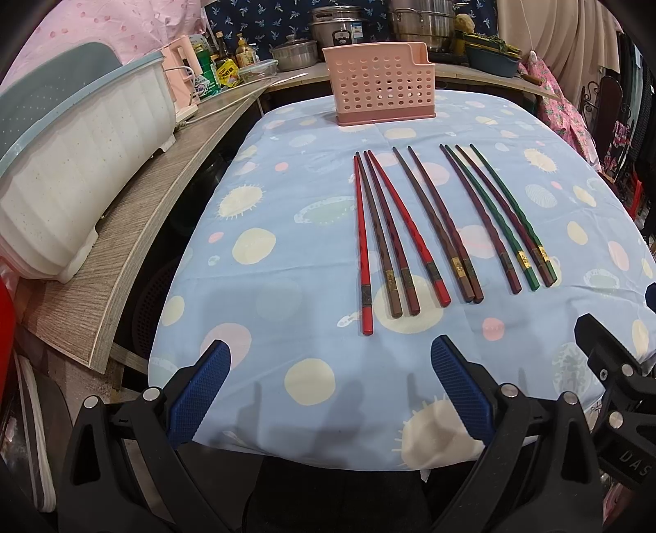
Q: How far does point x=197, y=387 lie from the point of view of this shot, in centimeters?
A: 7.6 cm
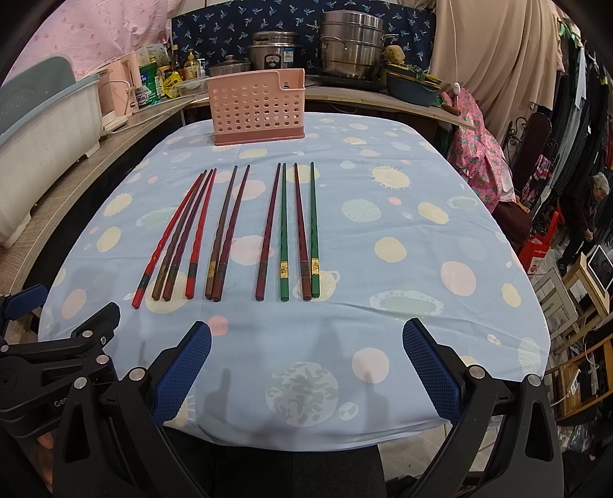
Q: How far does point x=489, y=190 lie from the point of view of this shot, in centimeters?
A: 81.1 cm
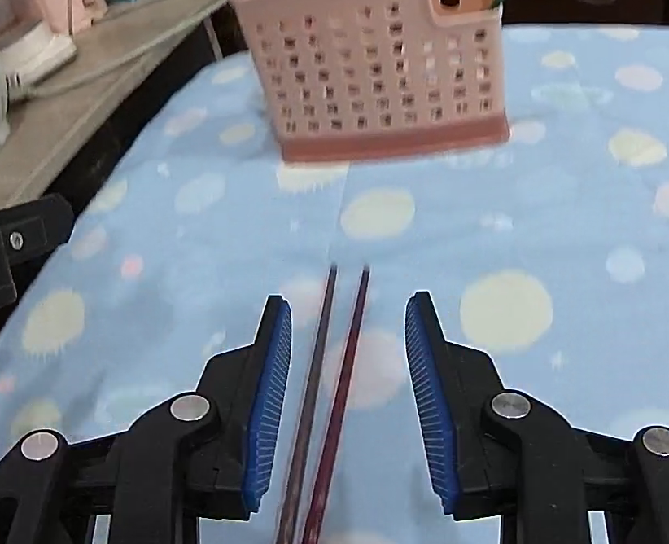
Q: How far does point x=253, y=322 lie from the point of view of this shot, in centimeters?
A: 30.6 cm
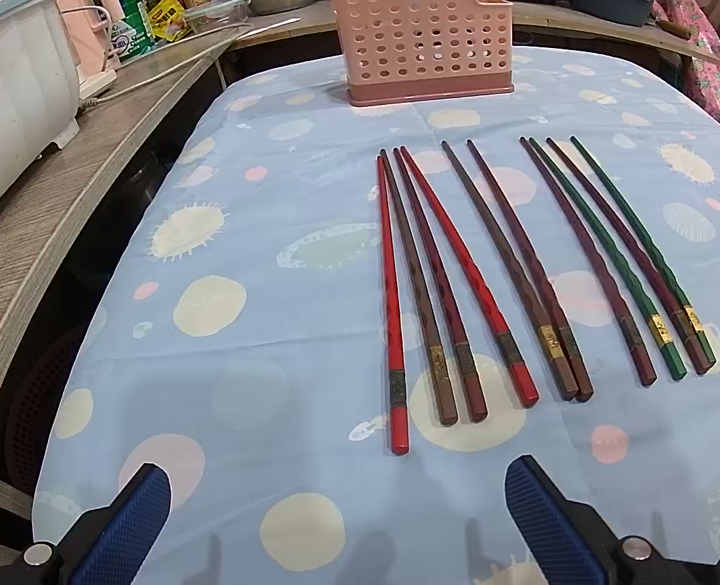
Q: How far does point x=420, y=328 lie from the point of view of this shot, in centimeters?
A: 21.5 cm
